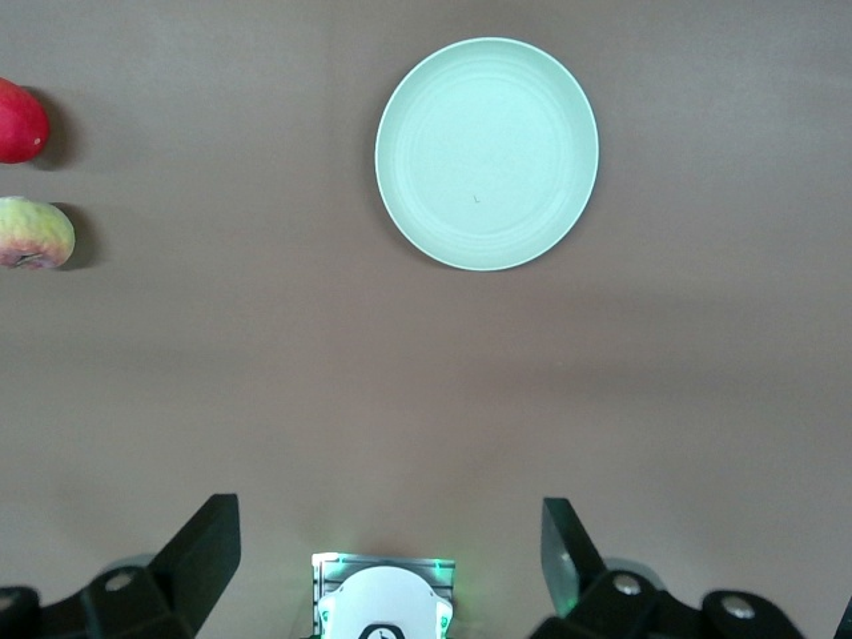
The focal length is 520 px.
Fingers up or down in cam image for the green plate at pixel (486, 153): up
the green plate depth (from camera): 535mm
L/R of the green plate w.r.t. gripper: right
